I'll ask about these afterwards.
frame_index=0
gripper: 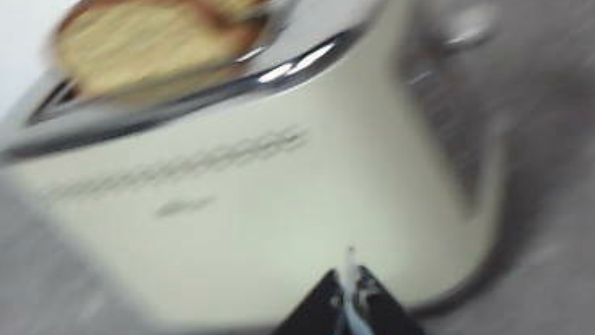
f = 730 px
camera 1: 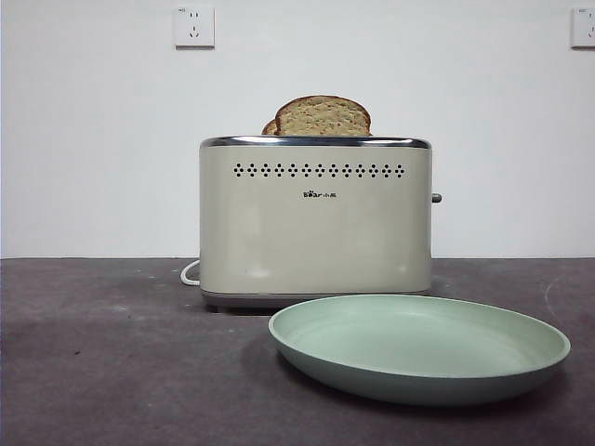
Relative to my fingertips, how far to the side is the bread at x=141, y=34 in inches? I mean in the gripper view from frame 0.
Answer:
4.0 to the left
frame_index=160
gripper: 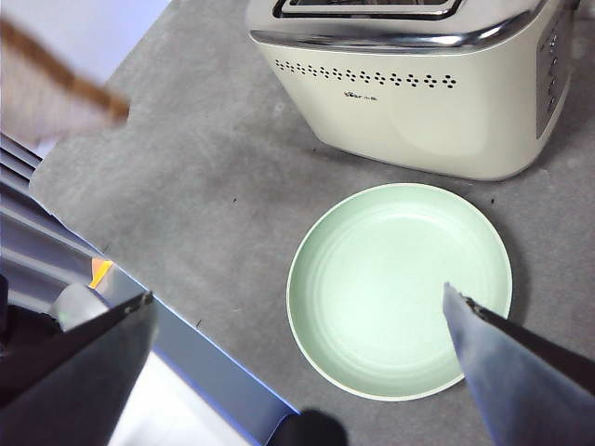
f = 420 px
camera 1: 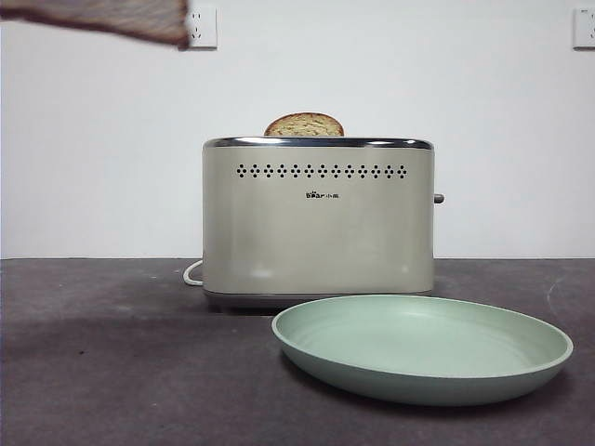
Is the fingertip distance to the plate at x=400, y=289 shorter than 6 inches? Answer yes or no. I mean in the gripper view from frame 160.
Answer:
No
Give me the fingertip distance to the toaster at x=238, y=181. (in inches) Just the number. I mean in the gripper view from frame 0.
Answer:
9.1
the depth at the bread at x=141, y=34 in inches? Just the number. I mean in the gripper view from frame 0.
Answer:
14.1
